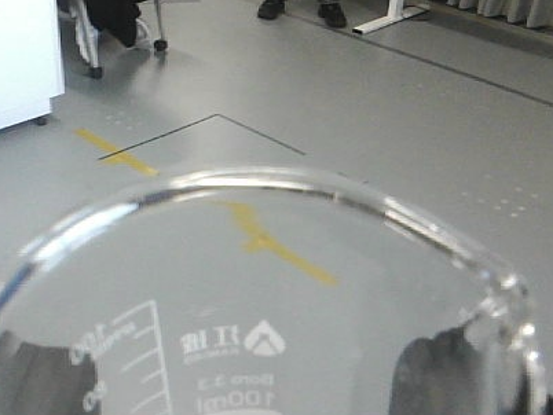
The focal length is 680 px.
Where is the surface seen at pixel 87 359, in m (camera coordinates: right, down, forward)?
(-0.029, 0.024, 0.105)

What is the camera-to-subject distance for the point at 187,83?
9.050ft

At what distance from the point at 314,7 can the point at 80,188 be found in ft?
7.198

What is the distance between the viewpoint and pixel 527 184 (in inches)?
89.51

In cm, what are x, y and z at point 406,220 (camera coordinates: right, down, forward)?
(2.1, 0.2, 11.1)

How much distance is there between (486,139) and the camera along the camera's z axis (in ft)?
8.320

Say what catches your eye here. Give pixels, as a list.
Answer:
- beaker (235,362)

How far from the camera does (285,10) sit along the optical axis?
3707 mm

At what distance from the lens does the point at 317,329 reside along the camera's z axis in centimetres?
12.1

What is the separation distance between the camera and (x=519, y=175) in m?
2.333

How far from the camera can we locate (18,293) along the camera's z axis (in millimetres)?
99

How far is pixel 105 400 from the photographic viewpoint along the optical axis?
0.352 ft

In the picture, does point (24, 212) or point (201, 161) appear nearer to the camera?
point (24, 212)

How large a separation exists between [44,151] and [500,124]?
5.525 feet

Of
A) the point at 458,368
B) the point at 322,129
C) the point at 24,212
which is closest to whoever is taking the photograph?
the point at 458,368

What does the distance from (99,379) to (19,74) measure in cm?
226.4

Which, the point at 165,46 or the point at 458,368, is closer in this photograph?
the point at 458,368

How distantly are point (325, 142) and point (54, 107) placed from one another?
99.3 centimetres
